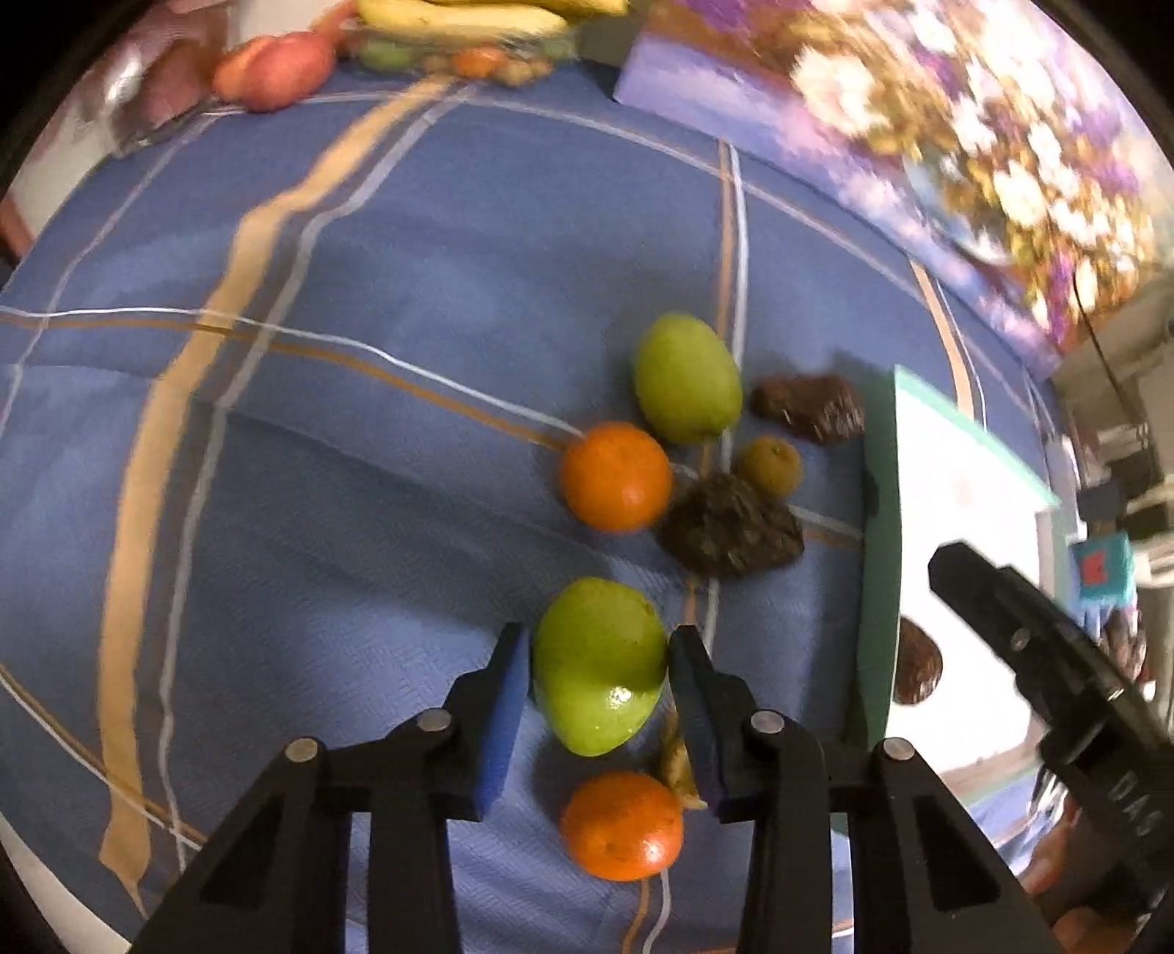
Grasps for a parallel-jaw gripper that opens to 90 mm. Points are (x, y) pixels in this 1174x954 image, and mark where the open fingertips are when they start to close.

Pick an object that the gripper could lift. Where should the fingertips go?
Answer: [[785, 363], [816, 470]]

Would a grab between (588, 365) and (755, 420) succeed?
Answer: Yes

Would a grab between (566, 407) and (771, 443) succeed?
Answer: No

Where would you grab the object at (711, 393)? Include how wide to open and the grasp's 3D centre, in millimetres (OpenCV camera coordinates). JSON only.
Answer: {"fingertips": [[588, 382], [750, 398]], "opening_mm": 69, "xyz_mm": [31, -48, 165]}

